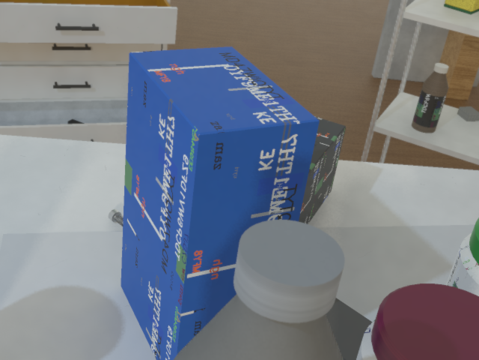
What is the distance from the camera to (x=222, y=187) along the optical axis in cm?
31.4

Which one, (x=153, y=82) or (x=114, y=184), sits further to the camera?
(x=114, y=184)

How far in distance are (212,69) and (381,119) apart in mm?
1248

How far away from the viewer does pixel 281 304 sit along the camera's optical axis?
0.174m

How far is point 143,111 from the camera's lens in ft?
1.171

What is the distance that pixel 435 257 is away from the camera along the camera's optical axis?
529 millimetres

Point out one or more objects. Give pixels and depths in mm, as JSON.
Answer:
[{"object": "box", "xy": [202, 181], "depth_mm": 307}]

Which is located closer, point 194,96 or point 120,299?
point 194,96

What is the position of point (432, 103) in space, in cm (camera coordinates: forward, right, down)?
(148.0, 43.7, -17.4)

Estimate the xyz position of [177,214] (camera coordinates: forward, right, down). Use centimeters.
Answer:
(33.1, -3.1, 1.8)

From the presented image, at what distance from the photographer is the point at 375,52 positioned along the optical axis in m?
3.659

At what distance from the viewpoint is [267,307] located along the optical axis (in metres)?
0.176

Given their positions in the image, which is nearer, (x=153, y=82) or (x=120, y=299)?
(x=153, y=82)

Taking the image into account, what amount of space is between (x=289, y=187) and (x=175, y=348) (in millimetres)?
112

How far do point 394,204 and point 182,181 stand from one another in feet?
1.059

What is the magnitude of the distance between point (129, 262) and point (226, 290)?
9.6cm

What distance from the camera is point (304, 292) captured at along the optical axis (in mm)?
172

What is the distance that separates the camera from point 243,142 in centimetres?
30.6
